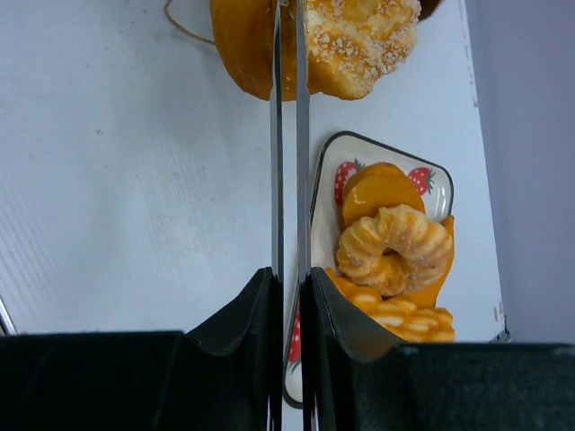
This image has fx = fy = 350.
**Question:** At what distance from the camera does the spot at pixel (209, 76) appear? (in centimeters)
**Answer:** 36.7 cm

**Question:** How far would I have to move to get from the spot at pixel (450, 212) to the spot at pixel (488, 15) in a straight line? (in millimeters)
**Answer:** 329 mm

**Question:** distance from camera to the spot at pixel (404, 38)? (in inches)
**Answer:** 7.9 in

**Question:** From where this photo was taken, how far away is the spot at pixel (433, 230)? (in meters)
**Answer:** 0.393 m

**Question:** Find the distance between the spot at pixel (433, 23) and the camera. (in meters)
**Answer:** 0.535 m

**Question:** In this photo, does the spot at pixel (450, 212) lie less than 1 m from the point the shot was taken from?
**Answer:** yes

